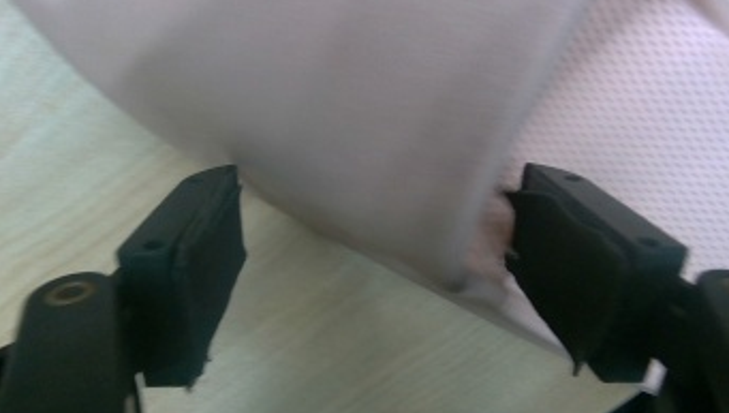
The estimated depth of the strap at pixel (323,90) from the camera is 4.1 inches.
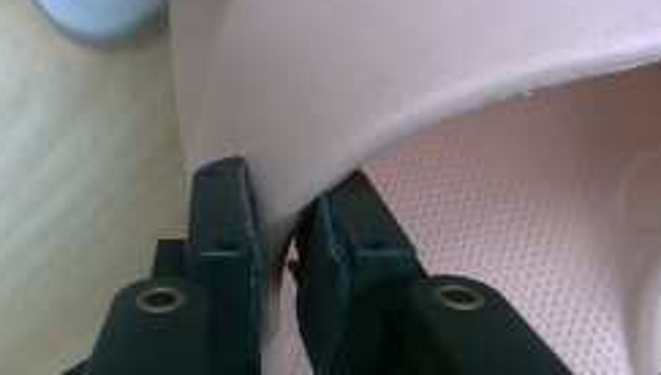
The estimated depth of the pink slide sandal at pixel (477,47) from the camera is 3.6 inches.
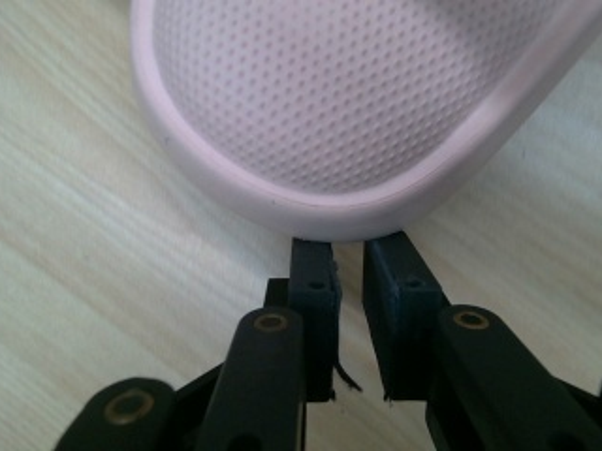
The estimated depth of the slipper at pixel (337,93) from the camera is 3.0 inches.
